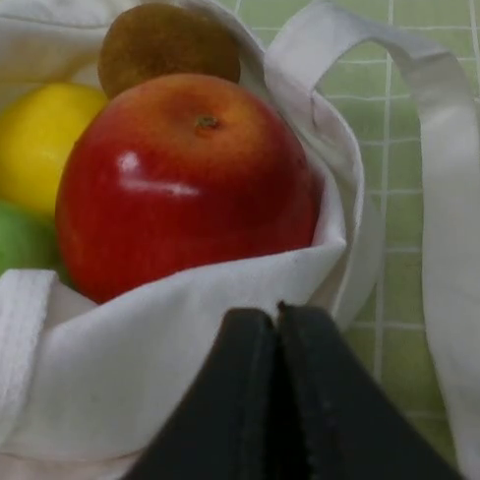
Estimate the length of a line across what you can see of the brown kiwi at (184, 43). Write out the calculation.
Physical size ≈ 4.8 cm
Edges: (99, 54), (235, 37)
Size in the image = √((235 - 99)² + (54 - 37)²) = 137 px
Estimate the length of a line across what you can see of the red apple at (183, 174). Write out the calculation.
Physical size ≈ 7.4 cm
Edges: (55, 210), (298, 143)
Size in the image = √((298 - 55)² + (210 - 143)²) = 252 px
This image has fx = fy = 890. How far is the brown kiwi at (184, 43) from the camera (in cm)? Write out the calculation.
Depth = focal length × physical size / size in the image = 890 × 4.8 / 137 = 31.2 cm
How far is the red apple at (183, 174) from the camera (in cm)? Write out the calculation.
Depth = focal length × physical size / size in the image = 890 × 7.4 / 252 = 26.1 cm
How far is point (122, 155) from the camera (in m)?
0.247
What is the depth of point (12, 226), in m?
0.281
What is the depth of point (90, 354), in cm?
21.3
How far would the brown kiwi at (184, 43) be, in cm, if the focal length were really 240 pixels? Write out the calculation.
Depth = focal length × physical size / size in the image = 240 × 4.8 / 137 = 8.4 cm
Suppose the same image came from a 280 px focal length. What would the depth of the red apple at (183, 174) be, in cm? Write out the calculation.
Depth = focal length × physical size / size in the image = 280 × 7.4 / 252 = 8.2 cm
